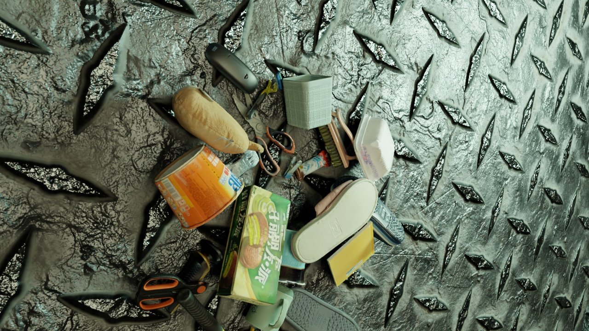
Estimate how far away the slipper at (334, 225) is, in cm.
100.2
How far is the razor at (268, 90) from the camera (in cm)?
94.5
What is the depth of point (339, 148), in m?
1.02
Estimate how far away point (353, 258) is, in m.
1.08
